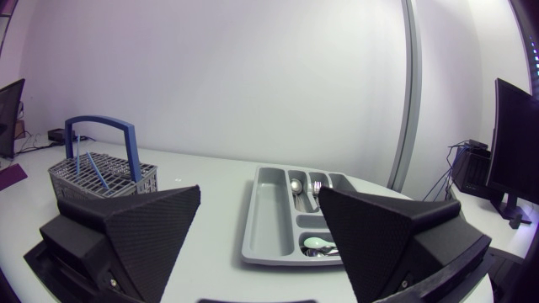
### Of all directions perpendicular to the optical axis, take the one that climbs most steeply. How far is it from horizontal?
About 75°.

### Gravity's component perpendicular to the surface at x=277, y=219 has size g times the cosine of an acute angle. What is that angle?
About 2°.

